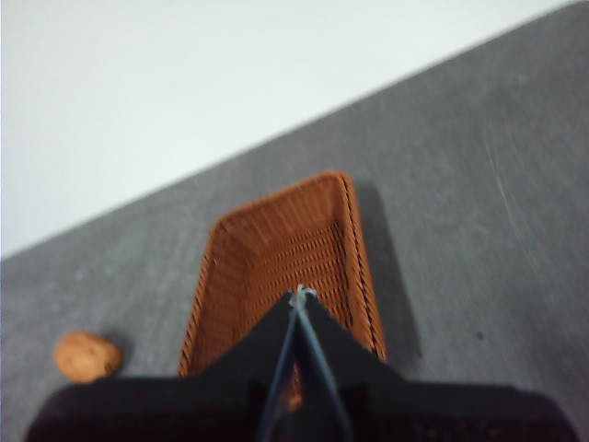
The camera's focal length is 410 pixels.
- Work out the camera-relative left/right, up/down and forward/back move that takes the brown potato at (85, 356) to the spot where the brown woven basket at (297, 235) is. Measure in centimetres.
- right: 24.9 centimetres, then up: 14.2 centimetres, then forward: 3.2 centimetres
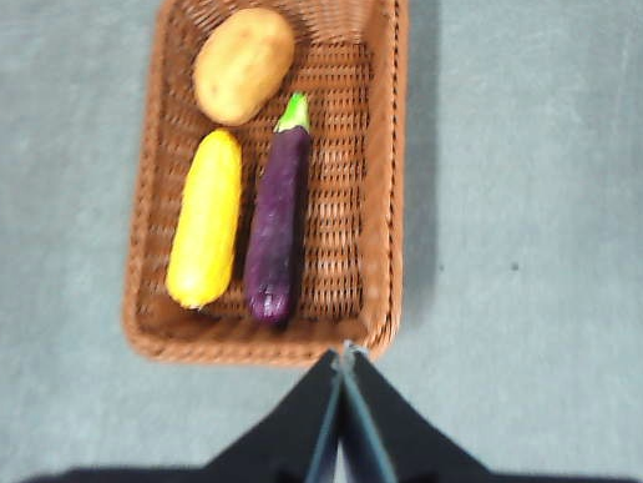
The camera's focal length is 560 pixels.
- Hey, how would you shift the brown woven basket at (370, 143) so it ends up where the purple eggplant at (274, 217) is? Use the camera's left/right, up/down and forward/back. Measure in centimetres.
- left: 6.8 centimetres, then down: 5.7 centimetres, then back: 2.4 centimetres
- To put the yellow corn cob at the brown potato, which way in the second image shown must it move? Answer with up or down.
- up
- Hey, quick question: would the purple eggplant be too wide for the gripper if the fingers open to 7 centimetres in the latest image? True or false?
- false
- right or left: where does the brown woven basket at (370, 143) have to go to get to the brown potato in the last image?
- left
